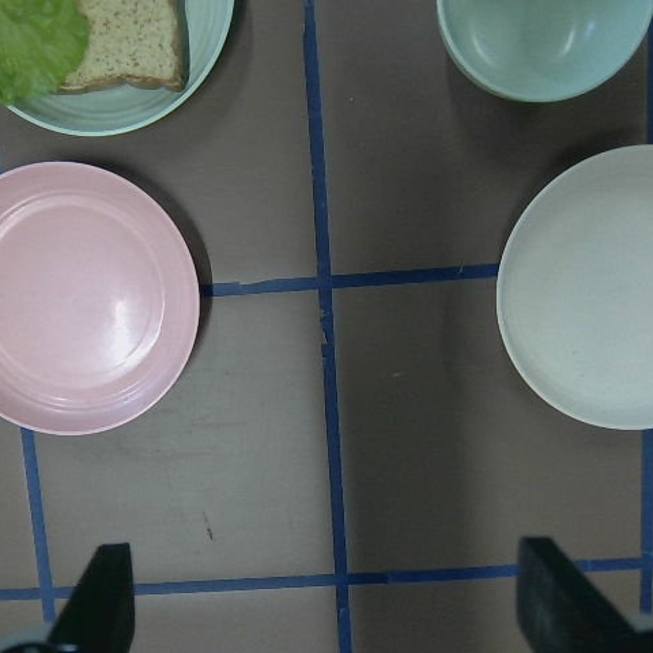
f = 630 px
Do the fingers need to come up or go down in the wrist cam's view to aim at the pink plate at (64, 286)? Tell me briefly. -> Should be up.
gripper to the pink plate: go left or go right? Tell me briefly. -> Easy: left.
tcp to the pink plate along the approach axis, how far
Tell me briefly. -> It's 32.7 cm.
